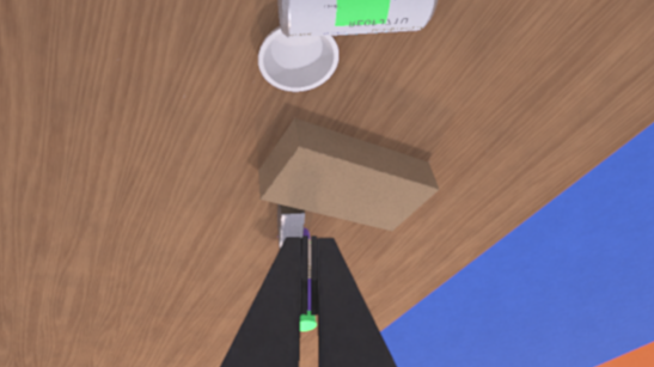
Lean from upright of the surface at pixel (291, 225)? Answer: 90°
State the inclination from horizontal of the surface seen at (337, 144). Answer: 90°
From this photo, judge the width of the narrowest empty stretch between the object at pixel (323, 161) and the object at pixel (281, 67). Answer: 5 cm
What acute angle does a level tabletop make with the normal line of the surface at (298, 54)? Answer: 90°
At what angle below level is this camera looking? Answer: 39°
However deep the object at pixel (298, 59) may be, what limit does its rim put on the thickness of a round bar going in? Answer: 6 cm
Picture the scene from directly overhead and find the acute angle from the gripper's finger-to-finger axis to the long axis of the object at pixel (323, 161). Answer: 29°
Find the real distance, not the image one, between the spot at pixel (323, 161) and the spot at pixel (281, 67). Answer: 11 cm
